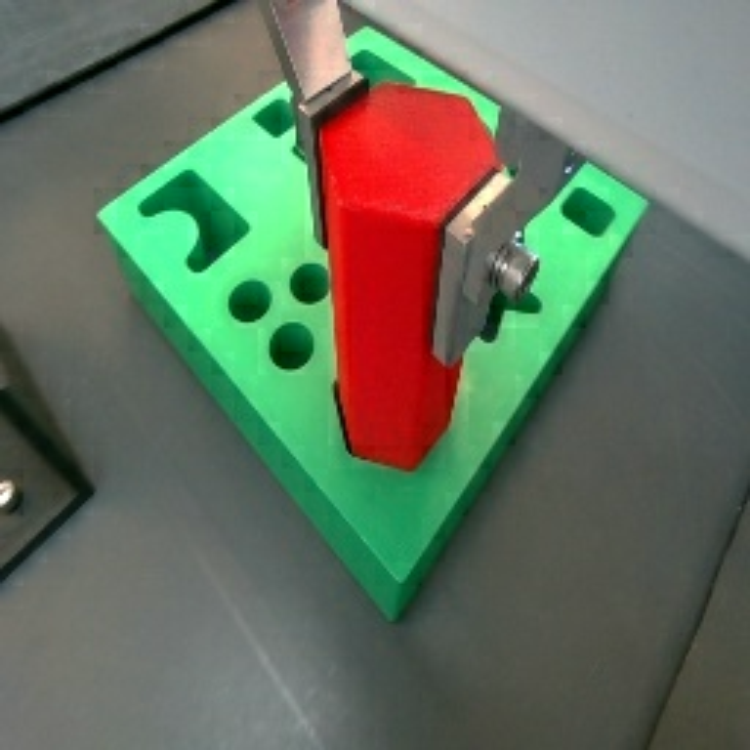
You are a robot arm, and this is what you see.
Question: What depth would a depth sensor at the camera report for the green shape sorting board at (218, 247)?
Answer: About 30.8 centimeters.

